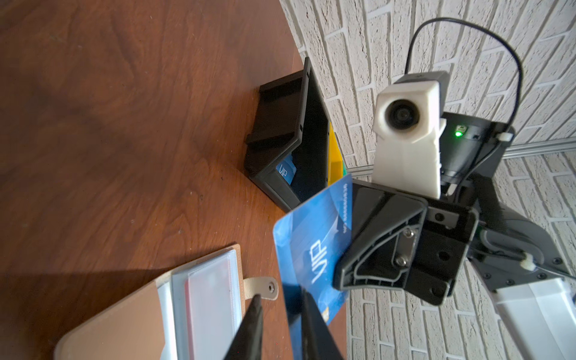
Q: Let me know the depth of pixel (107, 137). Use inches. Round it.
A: 5 inches
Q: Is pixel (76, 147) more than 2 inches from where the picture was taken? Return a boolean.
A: true
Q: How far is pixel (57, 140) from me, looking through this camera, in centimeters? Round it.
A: 11 centimeters
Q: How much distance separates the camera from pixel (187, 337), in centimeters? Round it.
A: 16 centimeters
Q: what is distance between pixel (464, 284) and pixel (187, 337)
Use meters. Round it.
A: 0.85 meters
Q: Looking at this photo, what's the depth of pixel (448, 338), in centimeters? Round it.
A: 63 centimeters
